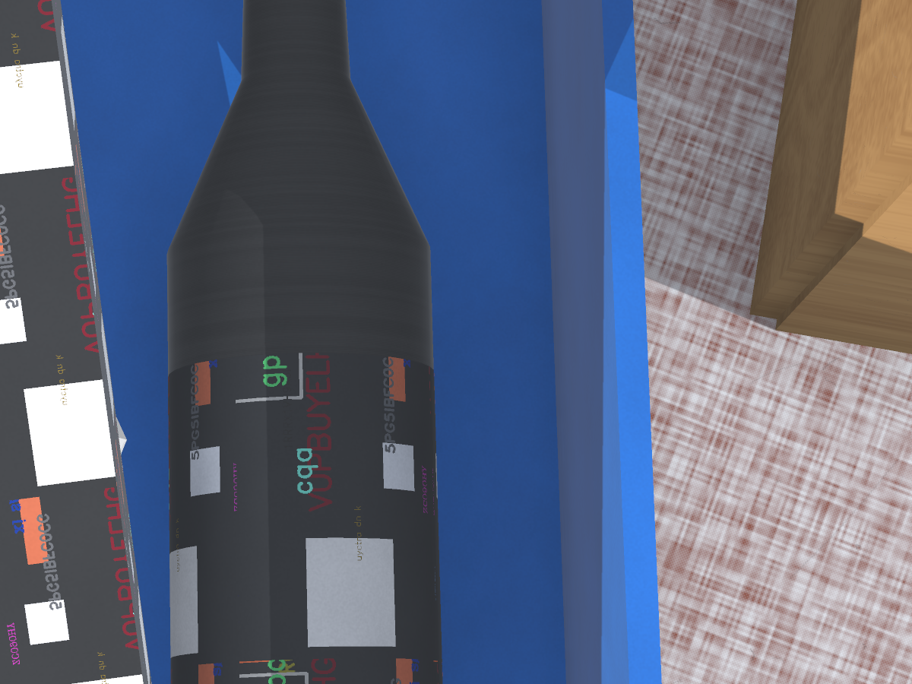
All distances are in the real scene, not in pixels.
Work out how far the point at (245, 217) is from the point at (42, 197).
approx. 19.1 cm
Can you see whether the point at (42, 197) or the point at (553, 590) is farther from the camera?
the point at (553, 590)
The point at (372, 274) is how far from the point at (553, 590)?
approx. 12.1 cm
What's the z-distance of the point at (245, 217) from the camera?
approx. 71.8 cm
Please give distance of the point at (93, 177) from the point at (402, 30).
approx. 10.5 cm
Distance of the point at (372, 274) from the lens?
approx. 71.9 cm
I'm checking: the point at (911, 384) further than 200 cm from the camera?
no
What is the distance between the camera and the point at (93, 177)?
approx. 79.2 cm
